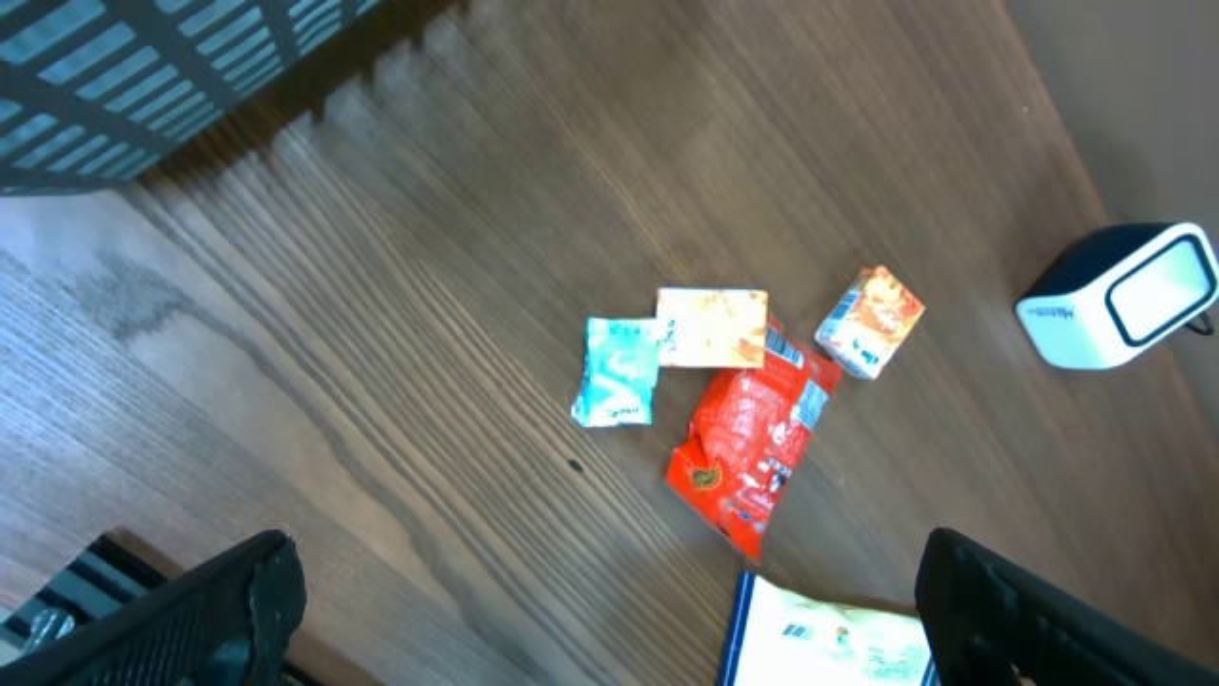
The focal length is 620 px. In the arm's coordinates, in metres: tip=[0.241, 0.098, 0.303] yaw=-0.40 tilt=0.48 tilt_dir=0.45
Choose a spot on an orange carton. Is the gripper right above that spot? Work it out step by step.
Orange carton: at (865, 326)
Where the gripper would land: (448, 347)
Gap right in the image: about 0.304 m
Gap up in the image: about 0.011 m
Image right, in the arm's axes = (cos(yaw), sin(yaw)) = (cos(-0.40), sin(-0.40)) = (0.921, -0.389)
Image up, in the arm's axes = (-sin(yaw), cos(yaw)) = (0.389, 0.921)
Move = gap right * image right + gap up * image up = 0.304 * (0.921, -0.389) + 0.011 * (0.389, 0.921) = (0.284, -0.108) m
Target = tip + move = (0.241, 0.098) + (0.284, -0.108) = (0.525, -0.010) m
Distance to move = sqrt(0.284^2 + (-0.108)^2) = 0.304 m
Lined up (within 0.02 m)? 0.304 >= 0.02, so no
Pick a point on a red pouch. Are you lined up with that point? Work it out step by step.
Red pouch: at (738, 456)
Where the gripper would land: (448, 347)
Gap right in the image: about 0.191 m
Gap up in the image: about -0.078 m
Image right, in the arm's axes = (cos(yaw), sin(yaw)) = (cos(-0.40), sin(-0.40)) = (0.921, -0.389)
Image up, in the arm's axes = (-sin(yaw), cos(yaw)) = (0.389, 0.921)
Move = gap right * image right + gap up * image up = 0.191 * (0.921, -0.389) + (-0.078) * (0.389, 0.921) = (0.146, -0.146) m
Target = tip + move = (0.241, 0.098) + (0.146, -0.146) = (0.387, -0.048) m
Distance to move = sqrt(0.146^2 + (-0.146)^2) = 0.206 m
Lined up (within 0.02 m)? 0.206 >= 0.02, so no
